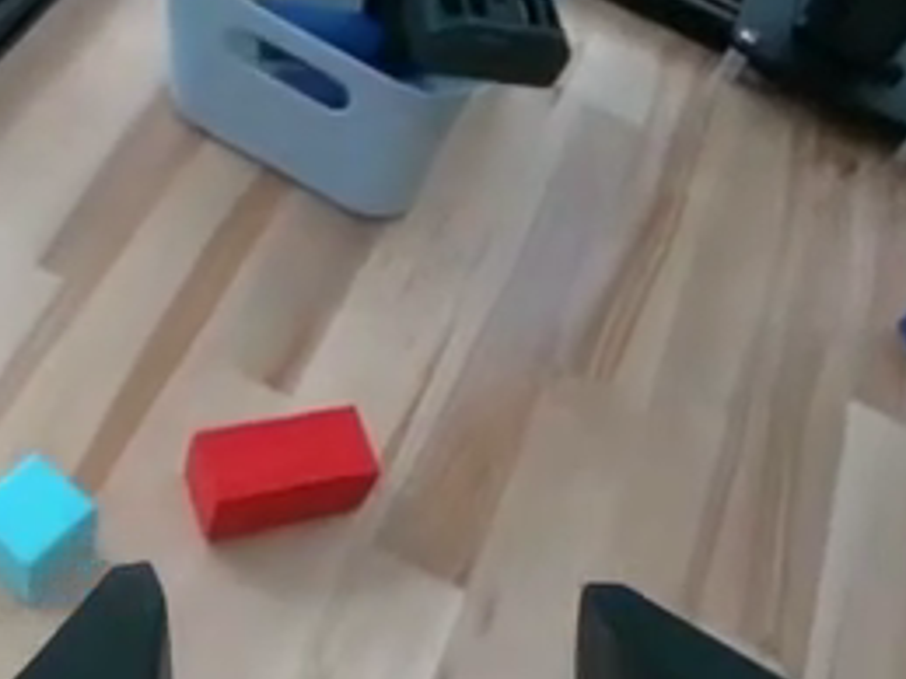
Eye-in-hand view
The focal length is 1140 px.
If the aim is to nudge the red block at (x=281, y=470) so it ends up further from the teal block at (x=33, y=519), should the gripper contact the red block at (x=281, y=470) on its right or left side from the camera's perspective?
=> left
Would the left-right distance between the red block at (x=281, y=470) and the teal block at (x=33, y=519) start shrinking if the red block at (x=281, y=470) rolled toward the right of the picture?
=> no
